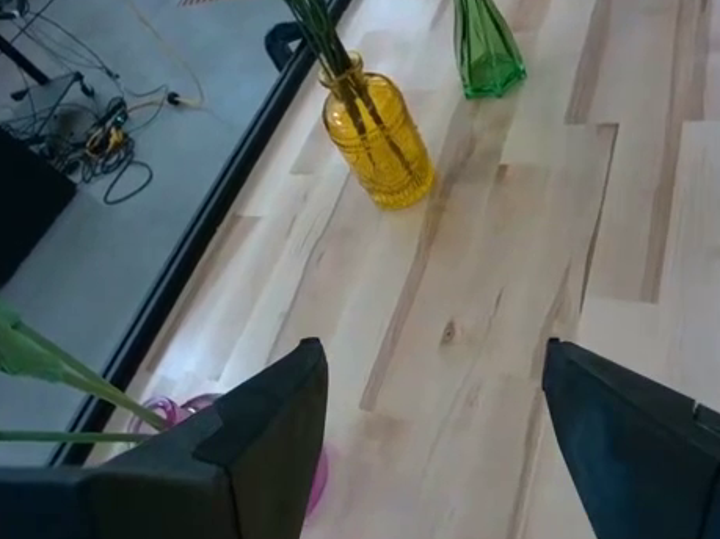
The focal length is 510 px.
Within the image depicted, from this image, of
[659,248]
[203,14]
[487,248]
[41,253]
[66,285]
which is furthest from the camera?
[203,14]

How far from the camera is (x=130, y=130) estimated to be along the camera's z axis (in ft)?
8.909

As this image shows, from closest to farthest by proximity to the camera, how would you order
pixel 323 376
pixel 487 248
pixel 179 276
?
pixel 323 376
pixel 487 248
pixel 179 276

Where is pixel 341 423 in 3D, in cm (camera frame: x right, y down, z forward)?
(-1.3, 10.7, 35.3)

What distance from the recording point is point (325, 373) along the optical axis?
0.339 ft

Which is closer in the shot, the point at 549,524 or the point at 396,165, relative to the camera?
the point at 549,524

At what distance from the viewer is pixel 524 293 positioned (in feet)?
1.133

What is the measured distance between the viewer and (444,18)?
0.560 m

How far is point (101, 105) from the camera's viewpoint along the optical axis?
2976 millimetres

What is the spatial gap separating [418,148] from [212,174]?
1.910m

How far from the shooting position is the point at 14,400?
76.22 inches

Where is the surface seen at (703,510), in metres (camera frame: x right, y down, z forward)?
(0.041, 0.029, 0.058)

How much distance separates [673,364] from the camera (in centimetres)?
28.1

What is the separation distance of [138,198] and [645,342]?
2.373 metres

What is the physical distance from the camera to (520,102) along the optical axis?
0.443 m

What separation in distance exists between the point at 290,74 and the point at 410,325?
1.240ft

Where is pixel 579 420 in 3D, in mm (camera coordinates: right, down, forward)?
(39, 27, 87)

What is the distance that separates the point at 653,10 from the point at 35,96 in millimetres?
3675

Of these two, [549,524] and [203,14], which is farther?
[203,14]

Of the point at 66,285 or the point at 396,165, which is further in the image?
the point at 66,285

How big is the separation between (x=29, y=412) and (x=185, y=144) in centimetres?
127.2

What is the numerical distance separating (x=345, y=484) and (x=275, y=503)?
27.7 cm

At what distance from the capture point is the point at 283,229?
1.595 feet
